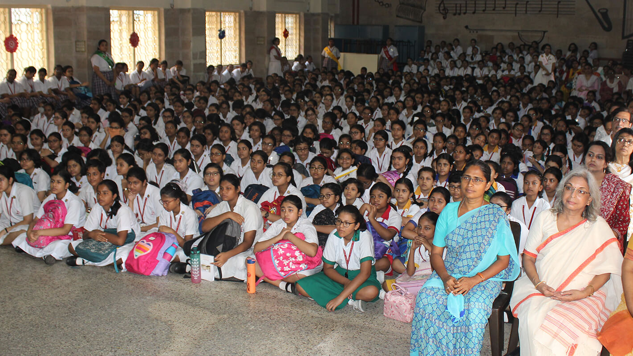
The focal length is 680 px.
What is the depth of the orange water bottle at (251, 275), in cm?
513.5
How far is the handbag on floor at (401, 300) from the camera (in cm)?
460.9
